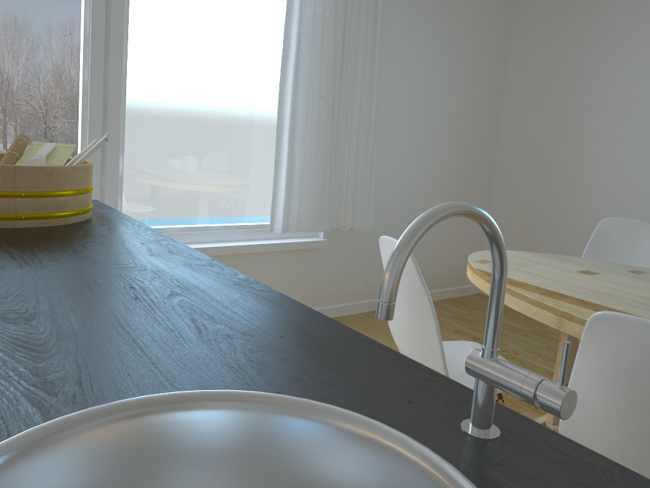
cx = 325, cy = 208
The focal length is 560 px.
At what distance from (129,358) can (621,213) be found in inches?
152

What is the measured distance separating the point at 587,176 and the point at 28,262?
3835mm

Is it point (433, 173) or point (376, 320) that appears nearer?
point (376, 320)

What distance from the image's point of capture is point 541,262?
2490mm

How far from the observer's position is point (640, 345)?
112 centimetres

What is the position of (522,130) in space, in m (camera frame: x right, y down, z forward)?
(1.54, -0.61, 4.38)

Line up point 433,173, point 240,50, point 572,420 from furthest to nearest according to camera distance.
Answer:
point 433,173 > point 240,50 > point 572,420

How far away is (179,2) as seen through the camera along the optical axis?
9.62 feet

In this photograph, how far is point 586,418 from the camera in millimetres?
1284

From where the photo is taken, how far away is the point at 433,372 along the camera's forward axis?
25.3 inches

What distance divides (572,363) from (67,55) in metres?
2.65

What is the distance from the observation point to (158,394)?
1.73 feet

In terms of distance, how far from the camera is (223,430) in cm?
54

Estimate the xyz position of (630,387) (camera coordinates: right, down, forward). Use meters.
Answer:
(0.63, 0.37, 1.16)

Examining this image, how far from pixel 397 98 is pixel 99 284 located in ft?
10.5

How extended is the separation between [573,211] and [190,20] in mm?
2912

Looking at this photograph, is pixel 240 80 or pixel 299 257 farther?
pixel 299 257

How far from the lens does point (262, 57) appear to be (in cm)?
327

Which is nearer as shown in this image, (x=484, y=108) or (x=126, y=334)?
(x=126, y=334)

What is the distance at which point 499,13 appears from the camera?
4333 millimetres

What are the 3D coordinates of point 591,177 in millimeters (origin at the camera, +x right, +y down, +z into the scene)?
(1872, -217, 3949)

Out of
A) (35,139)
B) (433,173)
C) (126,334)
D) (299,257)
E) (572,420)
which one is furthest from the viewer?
(433,173)

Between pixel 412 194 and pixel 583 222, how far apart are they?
1.22 m
